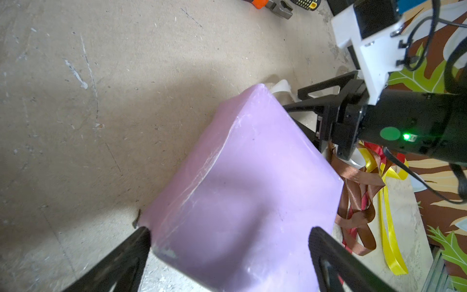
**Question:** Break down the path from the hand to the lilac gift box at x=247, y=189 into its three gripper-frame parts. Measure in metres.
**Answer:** right by 0.011 metres, then up by 0.009 metres, then forward by 0.028 metres

